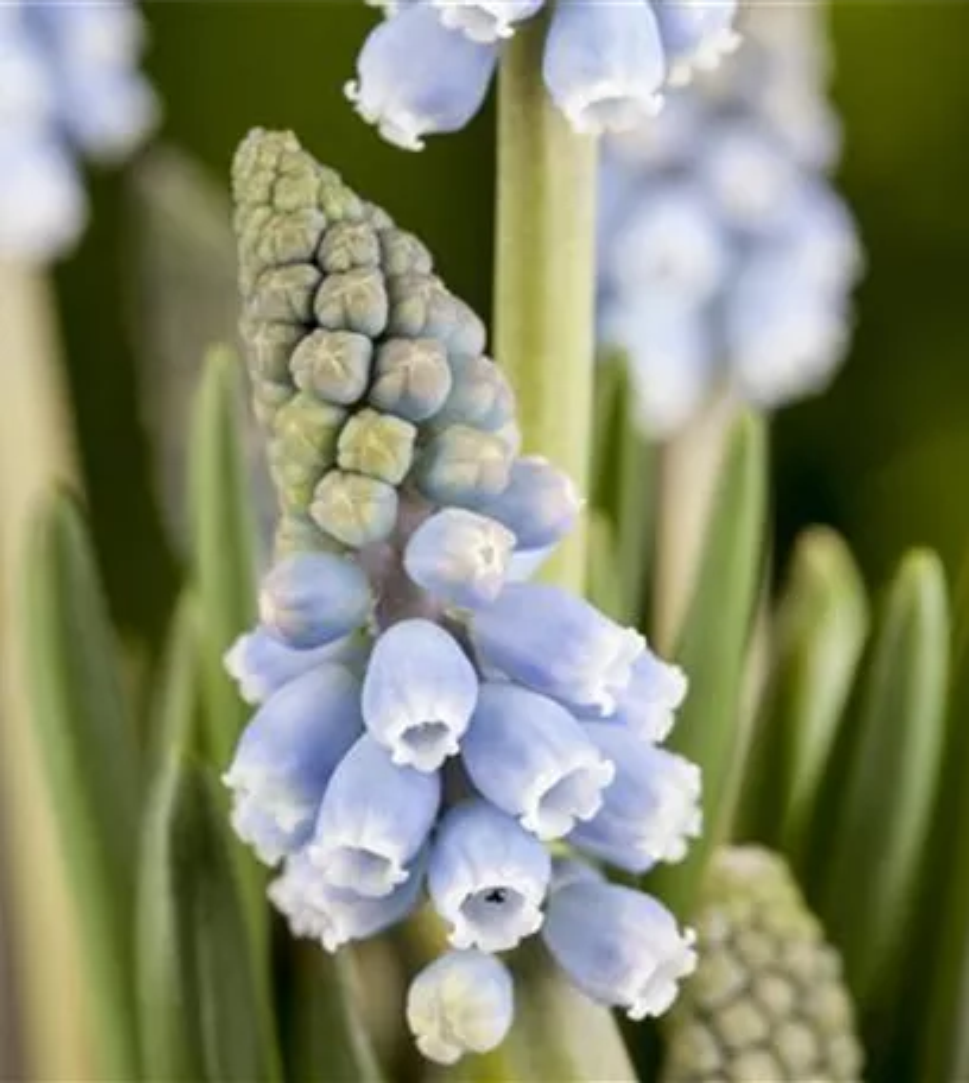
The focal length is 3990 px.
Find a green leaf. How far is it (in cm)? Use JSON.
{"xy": [86, 758], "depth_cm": 17.1}
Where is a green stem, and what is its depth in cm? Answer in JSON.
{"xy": [547, 271], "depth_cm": 14.8}
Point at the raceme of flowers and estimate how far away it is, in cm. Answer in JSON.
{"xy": [433, 637], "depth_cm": 13.5}
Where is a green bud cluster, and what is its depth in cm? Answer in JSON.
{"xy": [357, 355], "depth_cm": 13.3}
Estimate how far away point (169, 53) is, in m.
0.230
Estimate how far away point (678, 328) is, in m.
0.225
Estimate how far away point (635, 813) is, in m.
0.139
